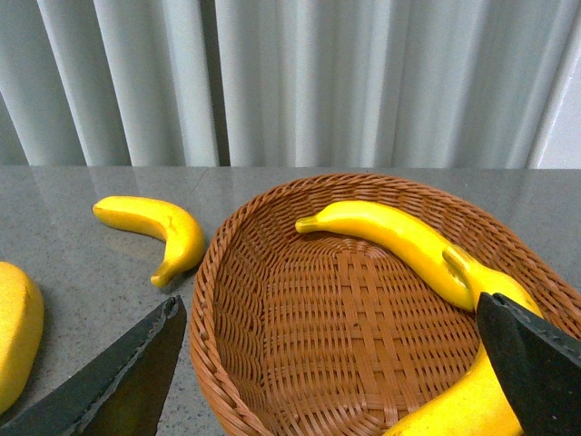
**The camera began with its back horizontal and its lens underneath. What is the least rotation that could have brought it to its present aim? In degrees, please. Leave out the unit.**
61

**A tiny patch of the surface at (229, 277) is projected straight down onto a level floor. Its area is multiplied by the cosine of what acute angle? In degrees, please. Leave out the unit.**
66

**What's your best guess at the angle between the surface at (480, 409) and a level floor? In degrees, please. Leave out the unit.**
12

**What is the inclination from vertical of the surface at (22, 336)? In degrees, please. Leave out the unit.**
19

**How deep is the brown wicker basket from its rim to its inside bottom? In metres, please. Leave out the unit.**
0.054

